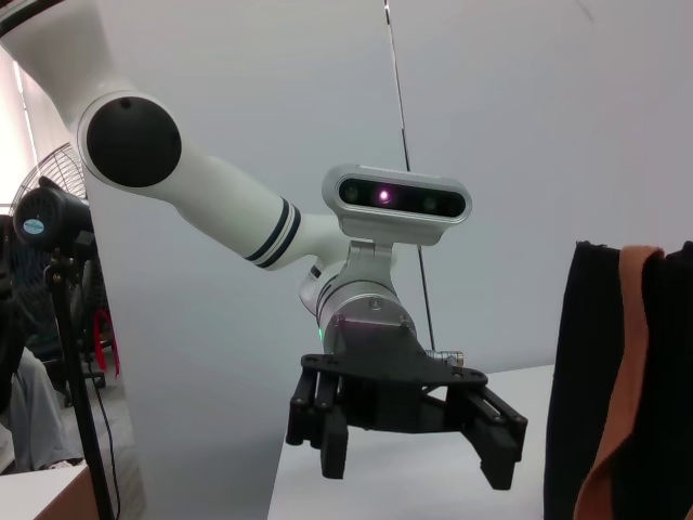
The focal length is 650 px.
Query: need distance the fan at 49,211 to the spot at pixel 53,478
Report lengths in m. Answer in a sentence.
Result: The spot at pixel 53,478 lies at a distance from the fan at 49,211 of about 0.575 m.
Query: need distance the spot at pixel 108,440 to the spot at pixel 383,28
Report lengths in m. Answer in a sentence.
Result: The spot at pixel 383,28 lies at a distance from the spot at pixel 108,440 of about 2.102 m.
Query: need distance the spot at pixel 407,152 to the spot at pixel 282,407
Report lengths in m. Answer in a sentence.
Result: The spot at pixel 282,407 lies at a distance from the spot at pixel 407,152 of about 0.358 m.
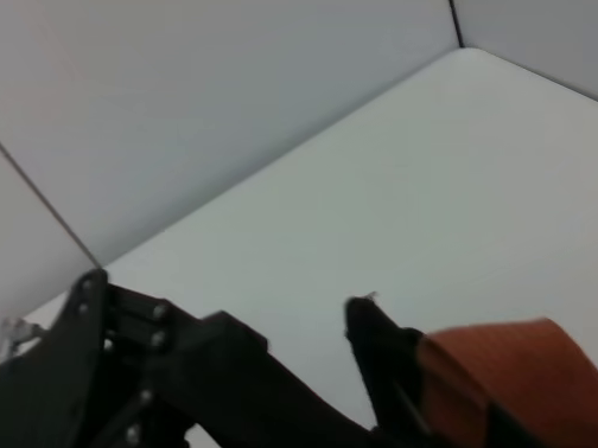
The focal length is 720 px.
Query: need distance the spot at pixel 483,27 to the spot at pixel 233,61
Report lengths in m. Answer in a sentence.
Result: The spot at pixel 233,61 lies at a distance from the spot at pixel 483,27 of about 0.218 m.
Query: need distance the spot at pixel 536,216 to the spot at pixel 398,295
Report lengths in m. Answer in a sentence.
Result: The spot at pixel 398,295 lies at a distance from the spot at pixel 536,216 of about 0.108 m.
Query: need distance the spot at pixel 587,293 to the spot at pixel 506,244
Report lengths in m. Answer in a sentence.
Result: The spot at pixel 506,244 lies at a distance from the spot at pixel 587,293 of about 0.065 m.
